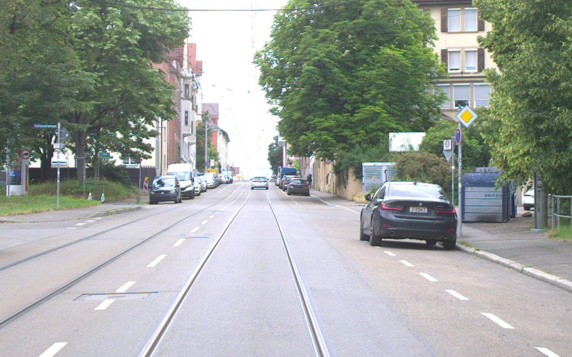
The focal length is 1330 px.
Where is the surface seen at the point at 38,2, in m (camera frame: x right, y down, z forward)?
(-9.38, -6.63, 50.30)

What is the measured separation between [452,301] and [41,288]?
5.31 m

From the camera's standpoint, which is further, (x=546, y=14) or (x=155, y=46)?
(x=155, y=46)

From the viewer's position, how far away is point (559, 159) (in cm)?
2622

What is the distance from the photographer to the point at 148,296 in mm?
15973

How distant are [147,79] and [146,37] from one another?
5.77m

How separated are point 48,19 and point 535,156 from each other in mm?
26299

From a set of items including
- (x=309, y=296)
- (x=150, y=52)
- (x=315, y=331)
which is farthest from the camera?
(x=150, y=52)

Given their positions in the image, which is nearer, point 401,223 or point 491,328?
point 491,328

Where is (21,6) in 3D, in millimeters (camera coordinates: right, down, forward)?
(-9836, -6368, 49267)

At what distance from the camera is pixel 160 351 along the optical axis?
1114cm

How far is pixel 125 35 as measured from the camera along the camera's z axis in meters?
73.7

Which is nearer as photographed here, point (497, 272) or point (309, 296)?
point (309, 296)

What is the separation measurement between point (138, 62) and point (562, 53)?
4989cm

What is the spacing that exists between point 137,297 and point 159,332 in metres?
3.74

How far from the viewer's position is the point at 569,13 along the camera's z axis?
2622cm

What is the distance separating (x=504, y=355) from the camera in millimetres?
11376

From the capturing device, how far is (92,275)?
1932 centimetres

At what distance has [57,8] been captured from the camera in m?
55.0

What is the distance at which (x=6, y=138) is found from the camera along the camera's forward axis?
174ft

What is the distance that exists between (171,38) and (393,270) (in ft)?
193

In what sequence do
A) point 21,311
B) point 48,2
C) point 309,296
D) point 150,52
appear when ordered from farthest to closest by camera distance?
point 150,52, point 48,2, point 309,296, point 21,311

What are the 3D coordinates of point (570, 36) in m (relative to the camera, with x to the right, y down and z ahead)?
(5.92, -2.94, 27.68)
